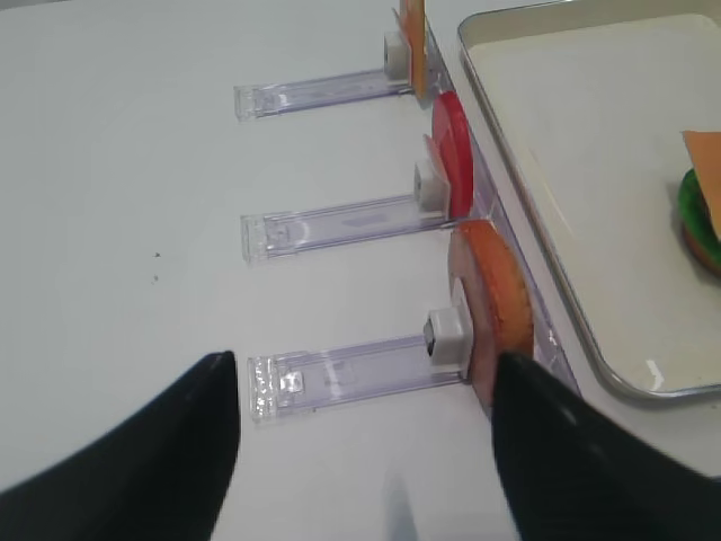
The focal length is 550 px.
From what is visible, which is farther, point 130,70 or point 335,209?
point 130,70

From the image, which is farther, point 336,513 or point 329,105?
point 329,105

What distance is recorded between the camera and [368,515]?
28.8cm

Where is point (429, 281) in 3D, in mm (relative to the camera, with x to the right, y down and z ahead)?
(46, 24, 369)

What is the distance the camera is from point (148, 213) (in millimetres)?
419

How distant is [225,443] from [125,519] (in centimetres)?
4.3

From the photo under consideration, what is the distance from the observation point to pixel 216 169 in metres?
0.441

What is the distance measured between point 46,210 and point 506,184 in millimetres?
349

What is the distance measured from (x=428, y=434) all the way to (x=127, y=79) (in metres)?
0.417

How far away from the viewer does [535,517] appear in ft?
0.314

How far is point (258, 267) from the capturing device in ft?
1.256

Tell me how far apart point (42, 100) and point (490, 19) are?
1.353ft

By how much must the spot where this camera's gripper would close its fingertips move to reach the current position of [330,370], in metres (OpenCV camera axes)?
(-0.020, 0.048, 0.214)

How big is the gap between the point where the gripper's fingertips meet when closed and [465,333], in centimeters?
17.9

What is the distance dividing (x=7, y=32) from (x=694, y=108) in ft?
2.147

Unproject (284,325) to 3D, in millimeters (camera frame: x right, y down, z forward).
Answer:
(-50, 51, 355)

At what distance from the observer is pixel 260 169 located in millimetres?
438

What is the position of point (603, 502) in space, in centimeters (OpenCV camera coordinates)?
(3.1, 3.2, 7.0)

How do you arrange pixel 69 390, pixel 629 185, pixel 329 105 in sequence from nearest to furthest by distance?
pixel 69 390, pixel 629 185, pixel 329 105

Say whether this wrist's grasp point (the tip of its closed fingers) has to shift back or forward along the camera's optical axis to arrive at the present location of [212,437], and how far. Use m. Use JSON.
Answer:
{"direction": "back", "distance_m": 0.020}

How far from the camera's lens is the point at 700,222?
35.1 centimetres

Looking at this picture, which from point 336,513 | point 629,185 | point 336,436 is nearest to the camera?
point 336,513

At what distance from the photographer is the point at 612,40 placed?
500 mm

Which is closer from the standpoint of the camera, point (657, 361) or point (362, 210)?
point (657, 361)

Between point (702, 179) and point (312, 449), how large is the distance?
0.921ft

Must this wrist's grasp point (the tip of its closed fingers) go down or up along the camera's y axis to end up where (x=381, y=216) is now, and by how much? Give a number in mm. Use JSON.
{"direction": "up", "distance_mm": 49}

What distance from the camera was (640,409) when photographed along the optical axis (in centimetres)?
31.1
